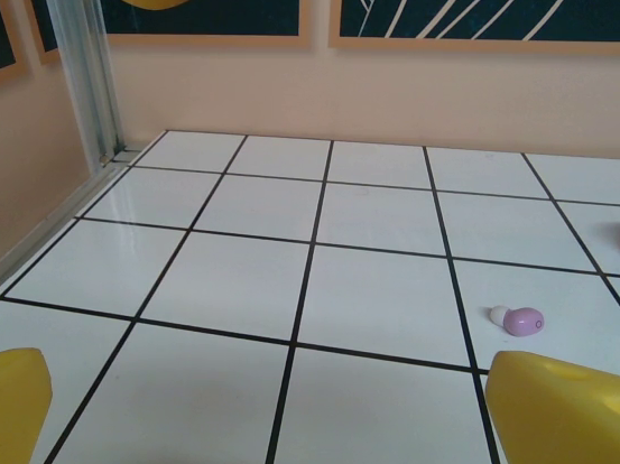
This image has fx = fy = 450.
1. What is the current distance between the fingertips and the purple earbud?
Roughly 22.0 cm.
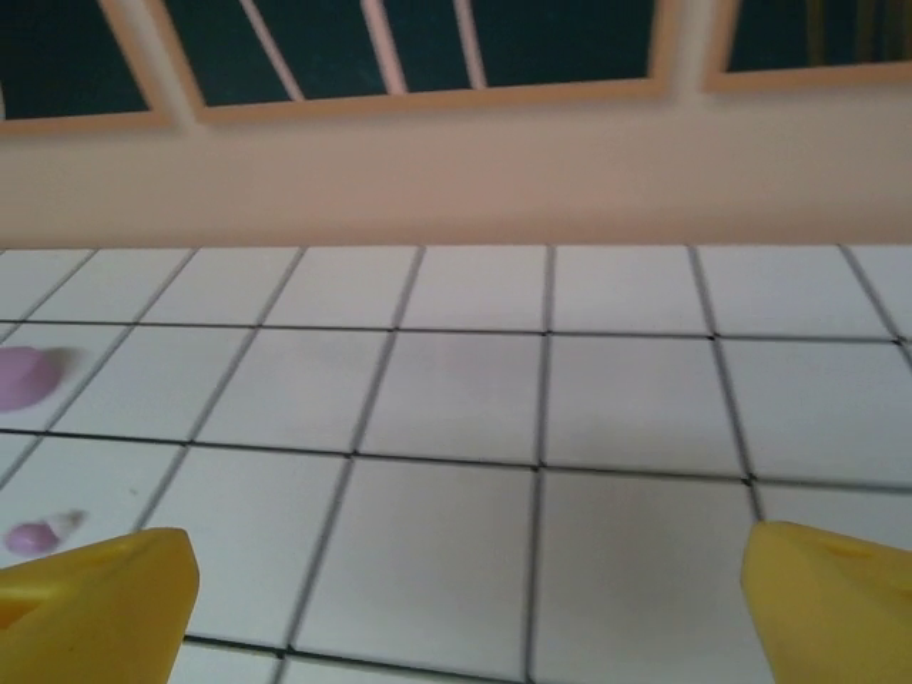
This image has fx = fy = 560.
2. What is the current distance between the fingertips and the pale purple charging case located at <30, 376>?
Roughly 38.3 cm.
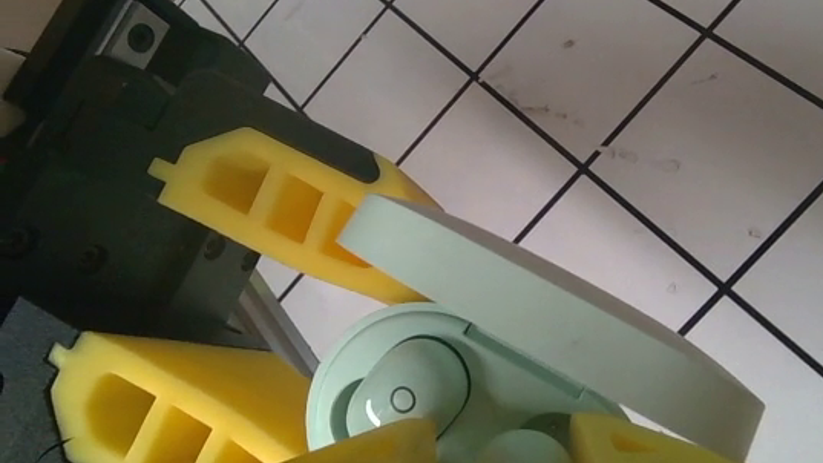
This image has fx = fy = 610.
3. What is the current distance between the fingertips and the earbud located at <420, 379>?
Roughly 1.7 cm.
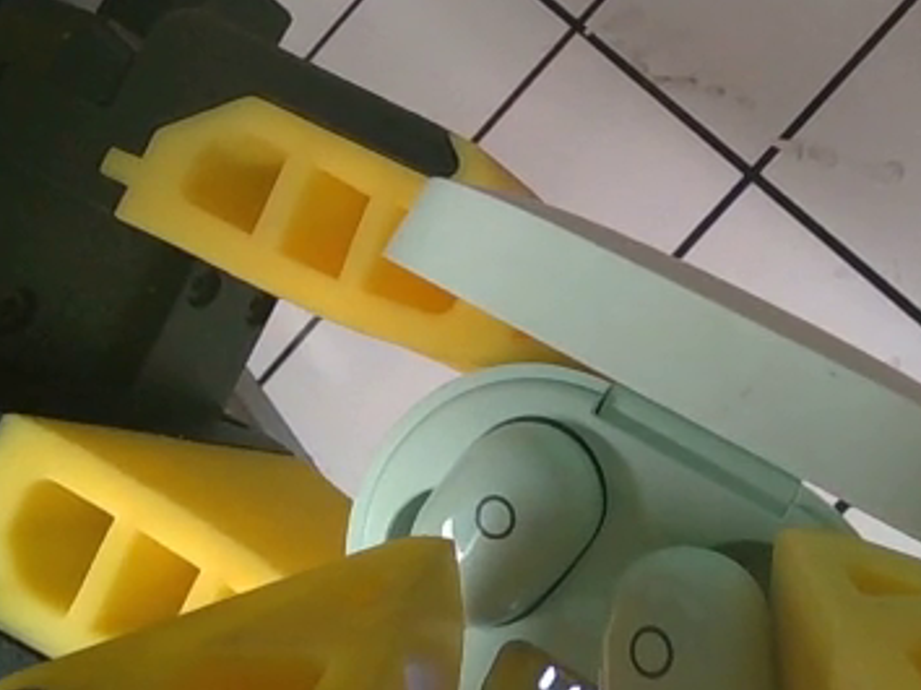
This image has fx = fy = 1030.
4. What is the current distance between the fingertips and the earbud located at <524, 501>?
Roughly 1.2 cm.
